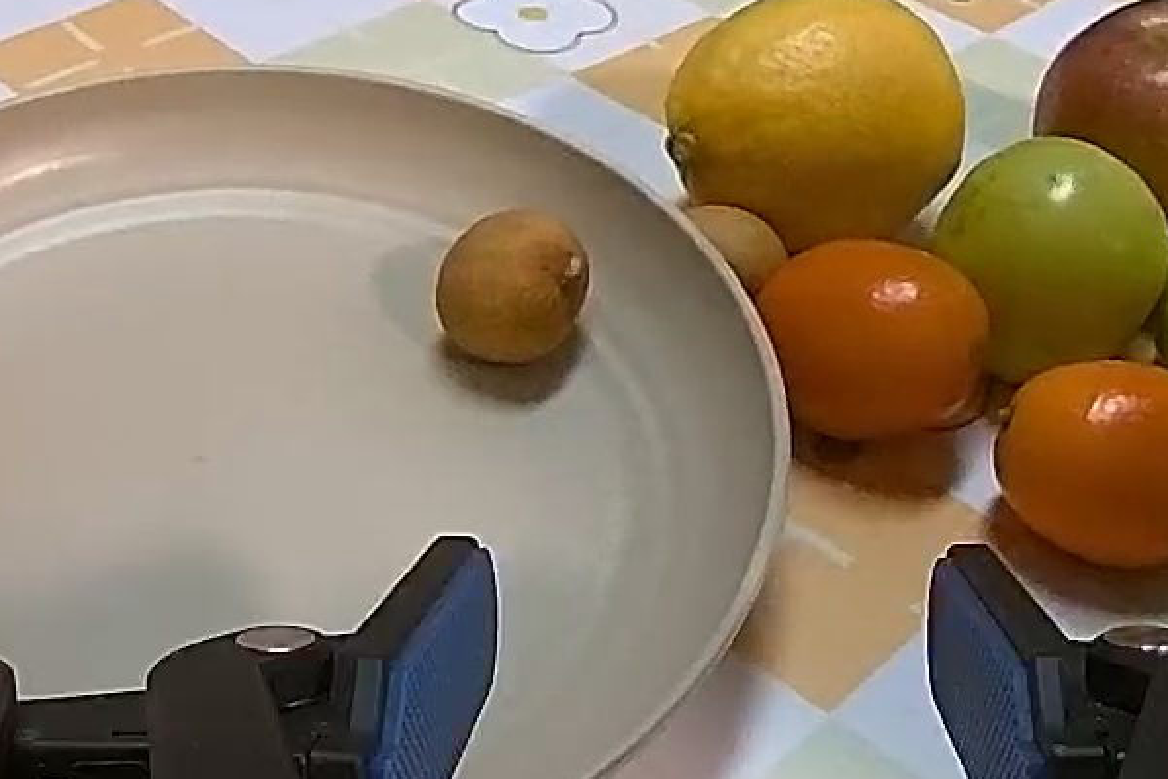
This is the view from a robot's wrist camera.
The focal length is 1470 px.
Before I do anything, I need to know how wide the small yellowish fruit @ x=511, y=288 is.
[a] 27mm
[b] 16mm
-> [a]
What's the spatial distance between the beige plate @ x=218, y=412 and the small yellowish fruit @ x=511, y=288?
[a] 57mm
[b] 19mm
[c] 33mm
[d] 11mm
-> [a]
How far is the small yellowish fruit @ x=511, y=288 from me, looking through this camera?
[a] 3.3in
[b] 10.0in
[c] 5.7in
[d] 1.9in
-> [b]
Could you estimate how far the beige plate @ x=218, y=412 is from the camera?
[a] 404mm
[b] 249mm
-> [b]
